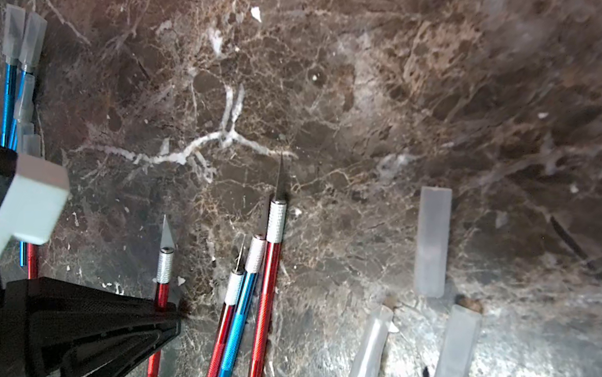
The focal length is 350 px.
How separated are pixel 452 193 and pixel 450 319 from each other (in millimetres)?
48

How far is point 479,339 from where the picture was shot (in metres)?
0.133

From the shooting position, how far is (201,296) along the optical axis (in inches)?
9.14

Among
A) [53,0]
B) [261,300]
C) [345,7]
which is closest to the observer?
[345,7]

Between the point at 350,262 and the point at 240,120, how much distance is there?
0.094 m

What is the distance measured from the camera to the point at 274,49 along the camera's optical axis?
0.584ft

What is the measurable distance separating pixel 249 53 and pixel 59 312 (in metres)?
0.165

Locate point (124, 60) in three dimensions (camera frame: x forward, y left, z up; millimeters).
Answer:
(252, 120, 81)

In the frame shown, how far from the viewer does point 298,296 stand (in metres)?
0.185

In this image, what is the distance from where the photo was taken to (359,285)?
16.3 centimetres

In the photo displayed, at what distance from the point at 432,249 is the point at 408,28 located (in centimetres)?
8.3

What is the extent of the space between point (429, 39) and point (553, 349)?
4.67 inches

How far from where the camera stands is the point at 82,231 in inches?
12.33

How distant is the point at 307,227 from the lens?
0.582 feet

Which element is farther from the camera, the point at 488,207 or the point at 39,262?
the point at 39,262

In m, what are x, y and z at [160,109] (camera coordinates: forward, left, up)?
(0.236, 0.090, 0.047)

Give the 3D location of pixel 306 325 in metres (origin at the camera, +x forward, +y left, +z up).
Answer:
(0.184, -0.004, -0.068)

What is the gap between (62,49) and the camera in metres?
0.298

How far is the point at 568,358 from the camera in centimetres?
11.5

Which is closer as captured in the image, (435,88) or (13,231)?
(435,88)

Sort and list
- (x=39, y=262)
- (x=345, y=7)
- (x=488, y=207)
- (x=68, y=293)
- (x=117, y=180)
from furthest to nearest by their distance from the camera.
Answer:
(x=39, y=262) → (x=117, y=180) → (x=68, y=293) → (x=345, y=7) → (x=488, y=207)

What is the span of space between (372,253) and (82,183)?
25.9cm

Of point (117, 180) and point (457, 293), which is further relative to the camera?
point (117, 180)
